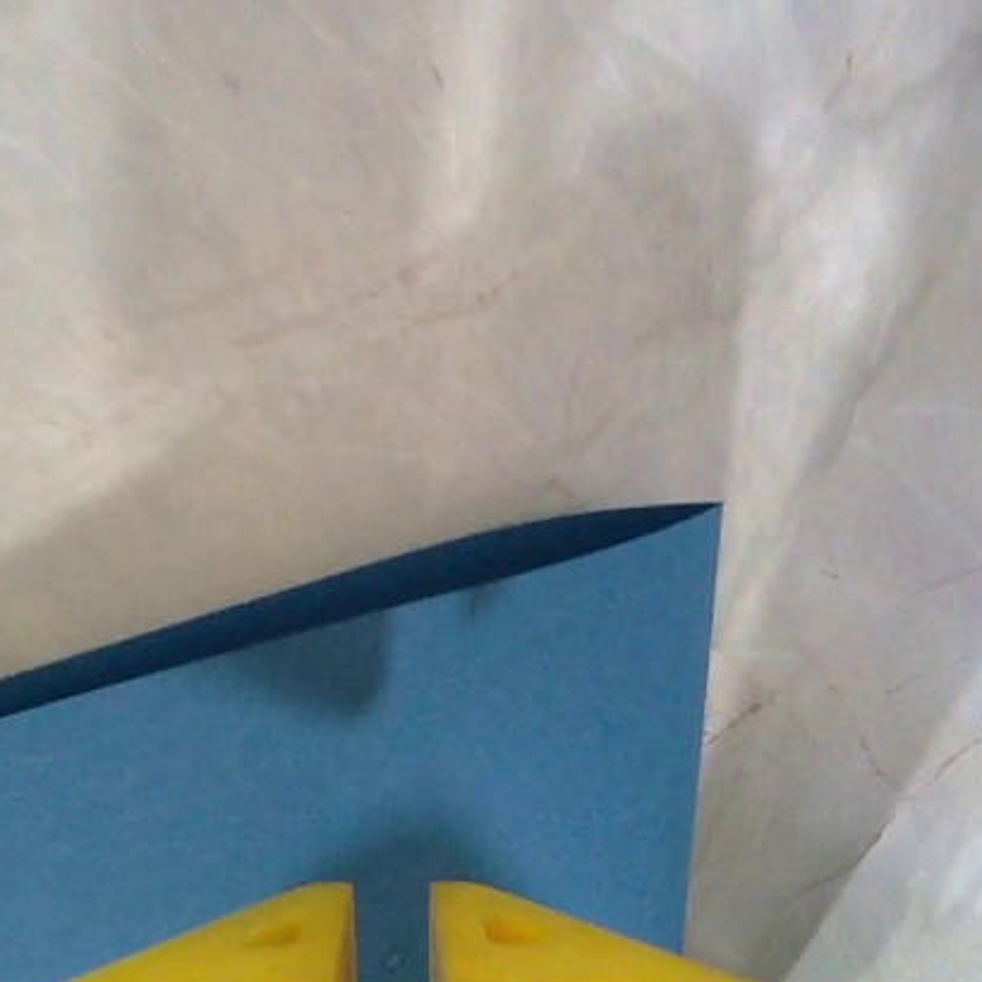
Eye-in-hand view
[INFO] remaining TCP advance to the blue paper at [485, 719]: 1 cm
[INFO] side offset from the gripper to the blue paper at [485, 719]: 1 cm right
[INFO] the blue paper at [485, 719] vertical misalignment, end effector frame: 2 cm up
